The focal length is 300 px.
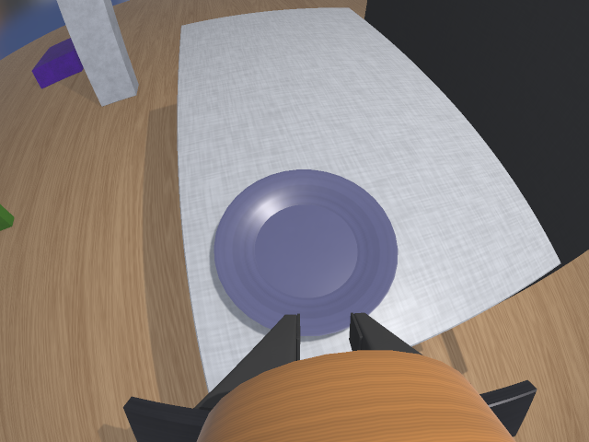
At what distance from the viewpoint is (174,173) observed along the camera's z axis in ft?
4.04

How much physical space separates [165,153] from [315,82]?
3.190 feet

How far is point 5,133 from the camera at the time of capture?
1.47 m

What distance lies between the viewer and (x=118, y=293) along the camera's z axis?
0.94m

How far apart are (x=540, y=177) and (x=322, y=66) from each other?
0.54m

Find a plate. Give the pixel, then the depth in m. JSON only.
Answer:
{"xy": [306, 250], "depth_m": 0.379}

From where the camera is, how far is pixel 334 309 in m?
0.33

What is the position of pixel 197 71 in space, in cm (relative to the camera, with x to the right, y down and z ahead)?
(-22.8, -35.1, 60.9)

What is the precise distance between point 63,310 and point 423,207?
1.26 m

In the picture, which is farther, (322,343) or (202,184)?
(202,184)

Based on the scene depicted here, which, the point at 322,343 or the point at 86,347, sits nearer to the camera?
the point at 322,343

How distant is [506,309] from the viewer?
0.93 meters

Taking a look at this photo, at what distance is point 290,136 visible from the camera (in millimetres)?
492

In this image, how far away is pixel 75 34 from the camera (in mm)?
1064

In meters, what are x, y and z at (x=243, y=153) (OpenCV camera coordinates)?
(-0.083, -0.110, 0.470)

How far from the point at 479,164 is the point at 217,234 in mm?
477

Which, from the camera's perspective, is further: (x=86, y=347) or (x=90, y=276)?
(x=90, y=276)

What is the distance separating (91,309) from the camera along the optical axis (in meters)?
0.90
